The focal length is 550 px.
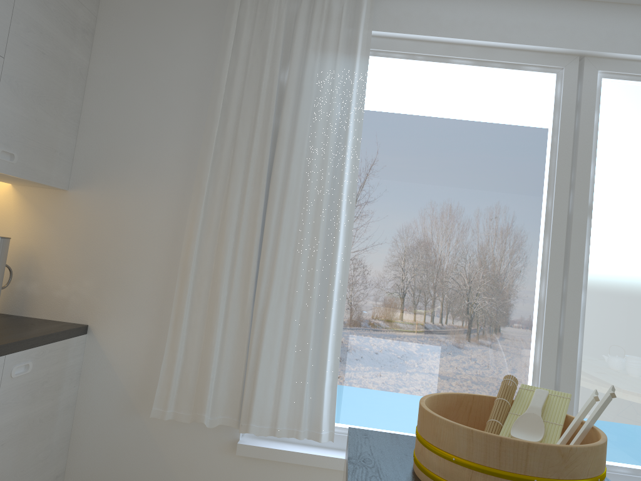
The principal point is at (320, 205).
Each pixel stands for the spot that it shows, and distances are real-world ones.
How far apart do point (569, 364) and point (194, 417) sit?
1653 millimetres

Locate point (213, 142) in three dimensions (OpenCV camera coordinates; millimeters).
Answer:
(-487, -286, 2511)

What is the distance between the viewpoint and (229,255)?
8.02 ft

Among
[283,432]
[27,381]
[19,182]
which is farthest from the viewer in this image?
[19,182]

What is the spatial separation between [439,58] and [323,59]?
0.57 m

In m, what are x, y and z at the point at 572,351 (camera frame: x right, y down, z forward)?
(1.12, 0.65, 2.46)

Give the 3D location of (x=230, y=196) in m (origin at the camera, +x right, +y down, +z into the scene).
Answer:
(-0.40, -0.04, 2.48)

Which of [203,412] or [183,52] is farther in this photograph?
[183,52]

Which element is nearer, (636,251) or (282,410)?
(282,410)

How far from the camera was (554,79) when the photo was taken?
2627 millimetres

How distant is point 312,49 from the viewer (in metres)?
2.54

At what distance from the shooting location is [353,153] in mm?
2522

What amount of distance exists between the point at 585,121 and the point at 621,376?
3.79 ft

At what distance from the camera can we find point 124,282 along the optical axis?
254cm

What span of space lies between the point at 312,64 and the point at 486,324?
1.42 metres

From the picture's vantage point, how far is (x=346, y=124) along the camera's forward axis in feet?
8.19

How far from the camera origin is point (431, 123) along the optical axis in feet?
8.65

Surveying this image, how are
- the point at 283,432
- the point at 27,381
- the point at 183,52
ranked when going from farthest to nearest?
the point at 183,52 → the point at 283,432 → the point at 27,381

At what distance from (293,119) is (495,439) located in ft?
5.79

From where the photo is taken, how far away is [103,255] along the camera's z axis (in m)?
2.56

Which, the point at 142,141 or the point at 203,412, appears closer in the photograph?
the point at 203,412

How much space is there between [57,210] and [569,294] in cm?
238

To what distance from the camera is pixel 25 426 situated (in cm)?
211
